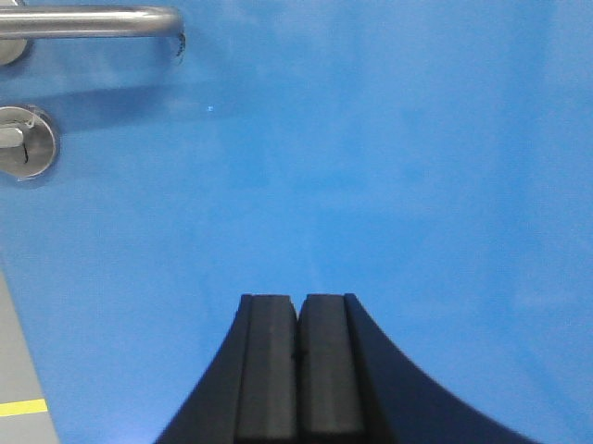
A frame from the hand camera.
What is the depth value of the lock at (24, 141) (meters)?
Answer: 0.348
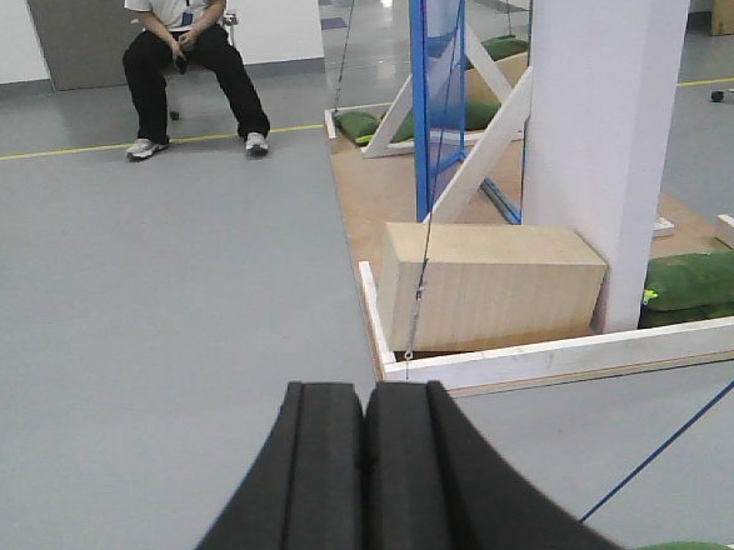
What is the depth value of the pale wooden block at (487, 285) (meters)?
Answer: 1.433
